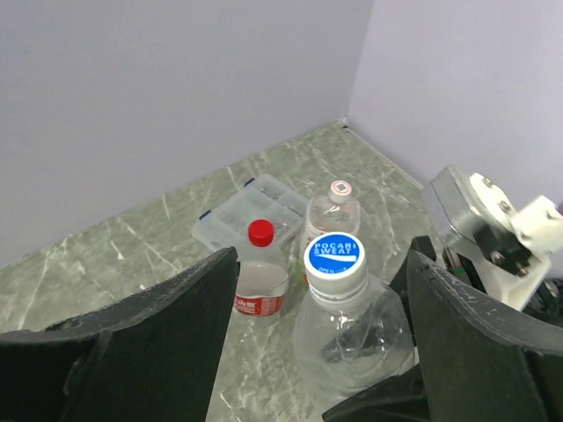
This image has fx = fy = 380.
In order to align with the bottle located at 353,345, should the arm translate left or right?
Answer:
right
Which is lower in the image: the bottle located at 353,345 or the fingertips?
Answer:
the bottle located at 353,345
